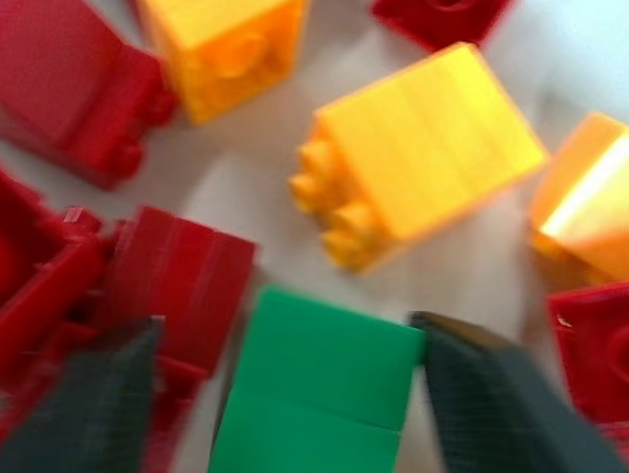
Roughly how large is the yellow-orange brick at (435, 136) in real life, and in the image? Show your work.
Actual span ≈ 4.8 cm
Endpoints: (303, 210), (507, 96)
Span in pixels = √((507 − 303)² + (210 − 96)²) = 234 px
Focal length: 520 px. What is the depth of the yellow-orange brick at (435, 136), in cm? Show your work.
Distance from the camera = focal length × actual span ÷ span in pixels = 520 × 4.8 ÷ 234 = 10.7 cm
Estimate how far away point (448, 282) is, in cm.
12.4
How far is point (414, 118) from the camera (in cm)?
10.1
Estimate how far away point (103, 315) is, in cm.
10.3
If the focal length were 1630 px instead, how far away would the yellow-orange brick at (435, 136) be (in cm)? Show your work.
Distance from the camera = focal length × actual span ÷ span in pixels = 1630 × 4.8 ÷ 234 = 33.4 cm
